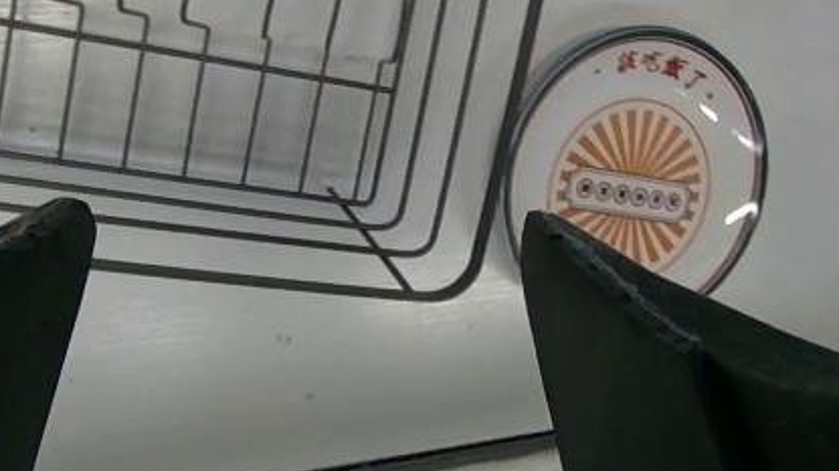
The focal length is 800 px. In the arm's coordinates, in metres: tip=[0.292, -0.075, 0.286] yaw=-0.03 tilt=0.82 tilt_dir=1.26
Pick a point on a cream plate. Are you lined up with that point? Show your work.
Cream plate: at (641, 132)
Spot straight below the gripper: (175, 113)
Error right in the image: about 0.271 m
Error up in the image: about -0.015 m
Image right, in the arm's axes = (cos(yaw), sin(yaw)) = (cos(-0.03), sin(-0.03)) = (1.000, -0.030)
Image up, in the arm's axes = (-sin(yaw), cos(yaw)) = (0.030, 1.000)
Move = error right * image right + error up * image up = 0.271 * (1.000, -0.030) + (-0.015) * (0.030, 1.000) = (0.271, -0.023) m
Goal = tip + move = (0.292, -0.075) + (0.271, -0.023) = (0.563, -0.098) m
Length of the move = sqrt(0.271^2 + (-0.023)^2) = 0.272 m
Lined up (within 0.02 m)? 0.272 >= 0.02, so no
